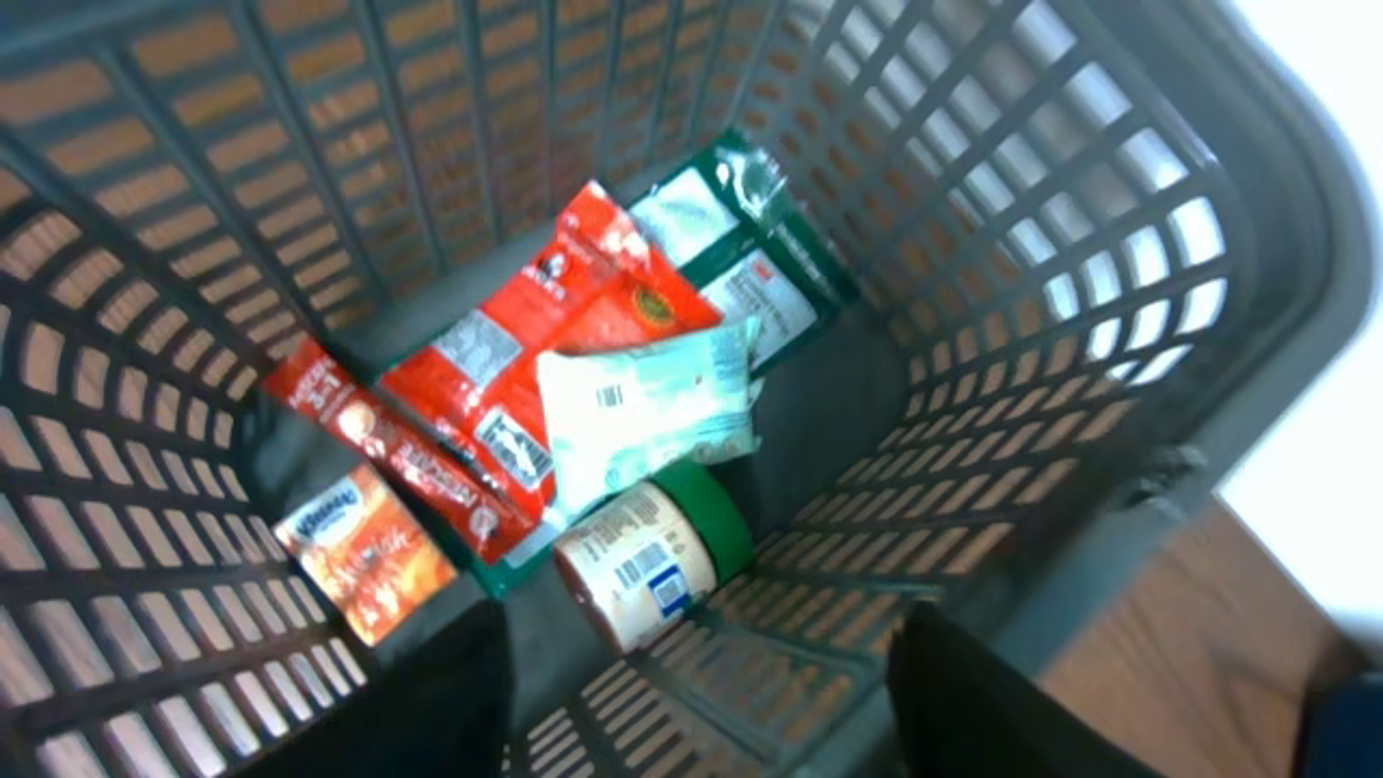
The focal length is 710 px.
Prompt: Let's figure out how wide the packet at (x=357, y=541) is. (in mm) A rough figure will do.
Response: 72

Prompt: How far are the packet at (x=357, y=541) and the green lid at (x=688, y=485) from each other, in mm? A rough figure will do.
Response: 161

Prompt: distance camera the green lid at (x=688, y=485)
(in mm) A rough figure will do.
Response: 357

